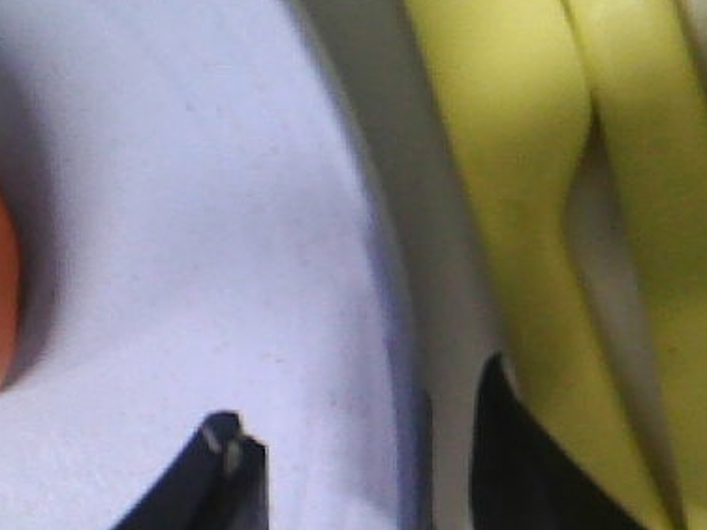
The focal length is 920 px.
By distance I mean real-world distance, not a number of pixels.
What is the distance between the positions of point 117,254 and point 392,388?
0.06m

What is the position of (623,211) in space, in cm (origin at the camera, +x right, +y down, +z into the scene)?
(3.5, -0.7, 12.0)

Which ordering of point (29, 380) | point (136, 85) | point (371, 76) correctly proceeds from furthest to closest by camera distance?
1. point (29, 380)
2. point (136, 85)
3. point (371, 76)

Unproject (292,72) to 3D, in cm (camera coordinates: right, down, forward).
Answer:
(-0.9, -3.0, 14.2)

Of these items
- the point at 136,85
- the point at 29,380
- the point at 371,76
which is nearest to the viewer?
the point at 371,76

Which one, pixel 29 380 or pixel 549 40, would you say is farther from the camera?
pixel 29 380

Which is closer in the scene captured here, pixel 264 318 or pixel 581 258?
pixel 581 258

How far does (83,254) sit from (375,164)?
6.4 cm

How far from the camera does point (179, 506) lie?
0.09 meters

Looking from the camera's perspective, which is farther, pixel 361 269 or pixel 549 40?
pixel 361 269

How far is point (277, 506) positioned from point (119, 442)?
37mm

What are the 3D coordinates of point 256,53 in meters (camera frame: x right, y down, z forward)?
(-0.015, -0.033, 0.145)

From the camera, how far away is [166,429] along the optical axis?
0.17 meters

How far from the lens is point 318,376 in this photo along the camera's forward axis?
5.92 inches

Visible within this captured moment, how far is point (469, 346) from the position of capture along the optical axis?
139 millimetres

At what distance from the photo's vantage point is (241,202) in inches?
6.02

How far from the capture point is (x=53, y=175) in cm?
17.3

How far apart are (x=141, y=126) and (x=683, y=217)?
9.2cm

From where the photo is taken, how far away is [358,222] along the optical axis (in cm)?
14.1

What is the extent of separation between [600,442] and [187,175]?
0.08m

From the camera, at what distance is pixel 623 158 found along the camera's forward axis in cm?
11.9

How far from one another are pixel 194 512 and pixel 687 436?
0.218 feet

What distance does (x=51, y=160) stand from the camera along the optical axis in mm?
173
